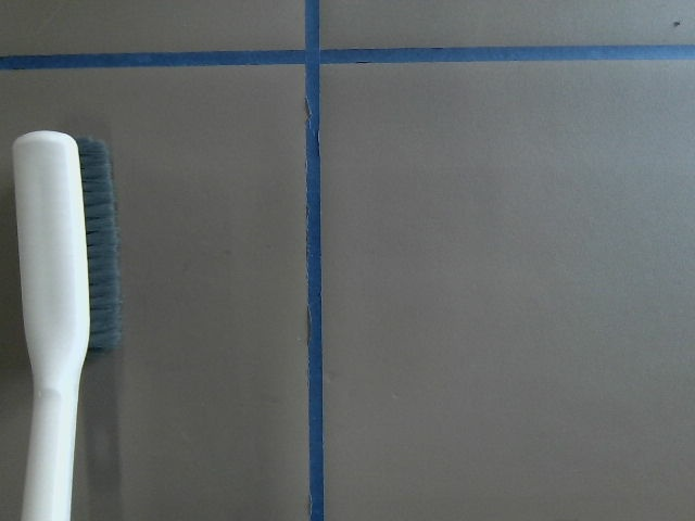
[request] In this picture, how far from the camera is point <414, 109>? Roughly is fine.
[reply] approx. 36 centimeters
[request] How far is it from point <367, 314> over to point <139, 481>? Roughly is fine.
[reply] approx. 20 centimeters
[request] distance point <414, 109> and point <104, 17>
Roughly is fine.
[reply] approx. 23 centimeters
